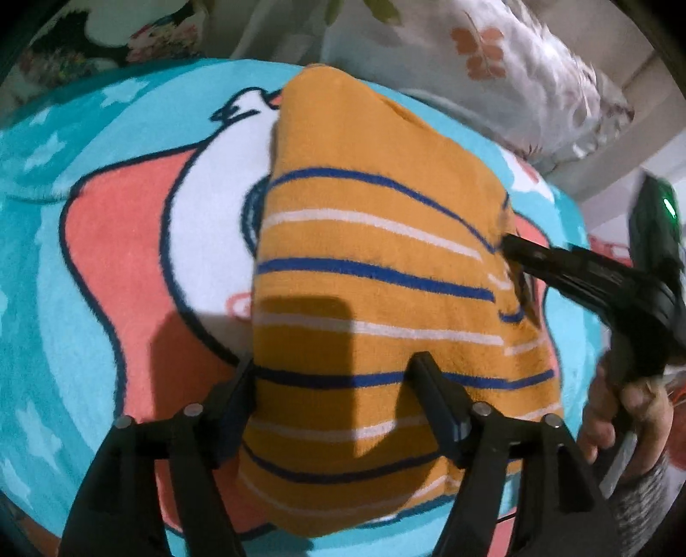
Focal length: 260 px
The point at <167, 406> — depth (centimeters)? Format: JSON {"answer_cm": 10.9}
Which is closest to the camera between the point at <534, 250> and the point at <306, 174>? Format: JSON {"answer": "point at <306, 174>"}
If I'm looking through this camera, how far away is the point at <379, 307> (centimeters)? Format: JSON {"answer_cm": 9.8}
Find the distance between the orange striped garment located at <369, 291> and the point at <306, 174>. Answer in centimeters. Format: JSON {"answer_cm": 5.6}
